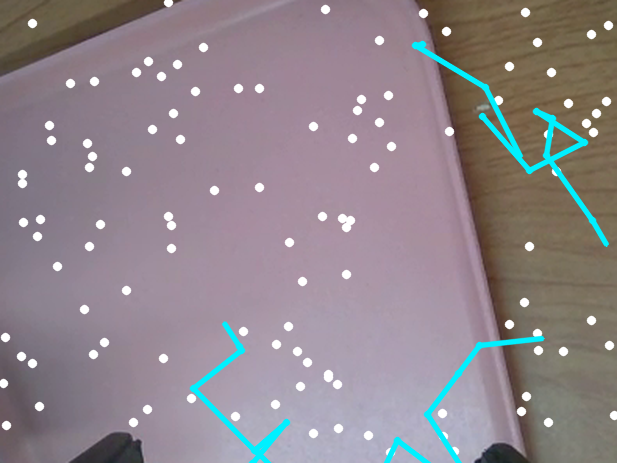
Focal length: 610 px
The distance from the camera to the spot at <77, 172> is 9.1 inches.
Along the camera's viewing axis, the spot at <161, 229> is 8.9 inches out.
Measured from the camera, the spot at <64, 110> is 8.9 inches away.
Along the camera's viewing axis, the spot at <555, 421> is 7.7 inches out.
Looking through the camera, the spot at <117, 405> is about 9.8 inches away.
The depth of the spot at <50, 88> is 8.9 inches.
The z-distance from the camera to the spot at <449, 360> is 7.9 inches.
